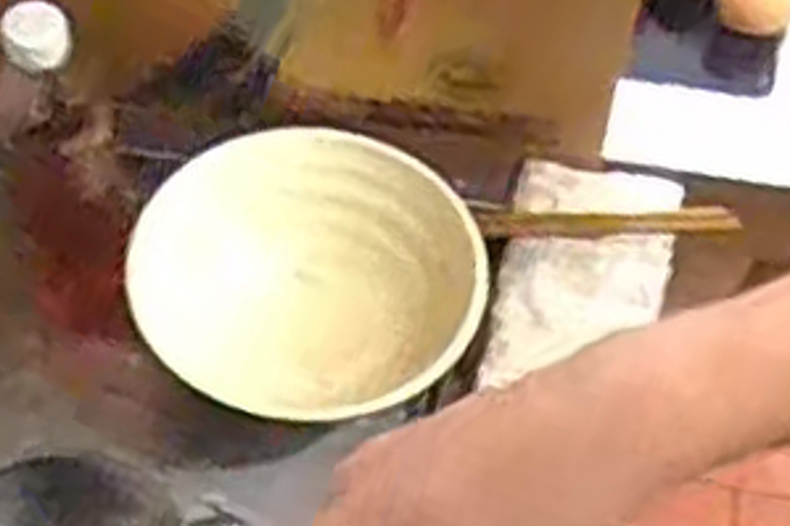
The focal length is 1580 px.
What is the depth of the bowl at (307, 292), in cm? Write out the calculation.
Endpoints: (122, 273), (489, 273)
True span ~ 22.2 cm
Span in the image = 489 - 122 = 367 px
Distance = focal length * true span / span in the image = 1580 * 22.2 / 367 = 95.6 cm
